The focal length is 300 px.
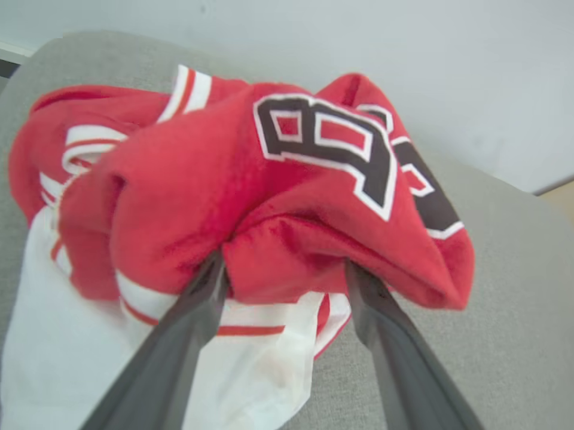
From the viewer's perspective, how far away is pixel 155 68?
0.825 ft

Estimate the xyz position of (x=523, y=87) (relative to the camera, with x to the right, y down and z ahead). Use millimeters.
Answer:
(439, -238, 541)

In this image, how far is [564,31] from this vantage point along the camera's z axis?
0.45 meters

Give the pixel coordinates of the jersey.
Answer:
[293,178]

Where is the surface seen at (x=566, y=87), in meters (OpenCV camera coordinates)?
(0.525, -0.242, 0.537)

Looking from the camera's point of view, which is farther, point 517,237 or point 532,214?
point 532,214

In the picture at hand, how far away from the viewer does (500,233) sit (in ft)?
1.03

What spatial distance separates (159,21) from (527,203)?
58.4 centimetres

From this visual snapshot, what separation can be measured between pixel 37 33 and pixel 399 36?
550 millimetres

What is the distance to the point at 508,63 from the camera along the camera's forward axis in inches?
19.75

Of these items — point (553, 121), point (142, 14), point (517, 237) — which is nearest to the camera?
point (517, 237)

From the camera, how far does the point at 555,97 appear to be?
0.56 m

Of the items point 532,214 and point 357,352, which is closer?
point 357,352

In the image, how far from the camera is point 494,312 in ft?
0.80

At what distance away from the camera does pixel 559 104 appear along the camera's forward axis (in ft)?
1.87

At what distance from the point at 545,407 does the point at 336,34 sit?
0.52m

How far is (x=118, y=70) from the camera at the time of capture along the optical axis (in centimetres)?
23.4

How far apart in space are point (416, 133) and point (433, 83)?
116 mm
